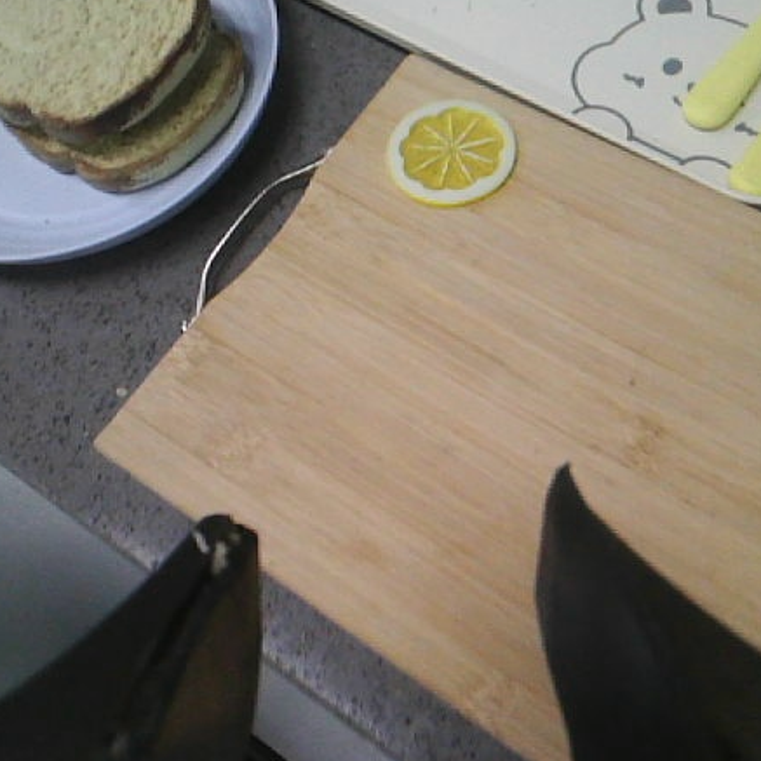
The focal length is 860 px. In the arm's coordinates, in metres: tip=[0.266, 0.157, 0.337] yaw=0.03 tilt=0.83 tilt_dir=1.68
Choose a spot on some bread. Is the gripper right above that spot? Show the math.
Bread: pixel (65, 35)
Spot straight below the gripper: (452, 693)
Offset right in the picture ≈ -0.159 m
Offset up in the picture ≈ 0.277 m
Picture right, in the arm's axes = (cos(yaw), sin(yaw)) = (cos(0.03), sin(0.03)) = (1.000, 0.030)
Picture up, in the arm's axes = (-sin(yaw), cos(yaw)) = (-0.030, 1.000)
Move = offset right × picture right + offset up × picture up = -0.159 × (1.000, 0.030) + 0.277 × (-0.030, 1.000) = (-0.167, 0.272) m
New position = tip + move = (0.266, 0.157) + (-0.167, 0.272) = (0.099, 0.429) m
Distance to move = √((-0.167)² + 0.272²) = 0.319 m
Lined up (within 0.02 m)? 0.319 ≥ 0.02, so no
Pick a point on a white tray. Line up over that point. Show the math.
White tray: pixel (596, 30)
Spot straight below the gripper: (452, 693)
Offset right in the picture ≈ 0.088 m
Offset up in the picture ≈ 0.302 m
Picture right, in the arm's axes = (cos(yaw), sin(yaw)) = (cos(0.03), sin(0.03)) = (1.000, 0.030)
Picture up, in the arm's axes = (-sin(yaw), cos(yaw)) = (-0.030, 1.000)
Move = offset right × picture right + offset up × picture up = 0.088 × (1.000, 0.030) + 0.302 × (-0.030, 1.000) = (0.079, 0.305) m
New position = tip + move = (0.266, 0.157) + (0.079, 0.305) = (0.345, 0.462) m
Distance to move = √(0.079² + 0.305²) = 0.315 m
Lined up to begin with (within 0.02 m)? 0.315 ≥ 0.02, so no
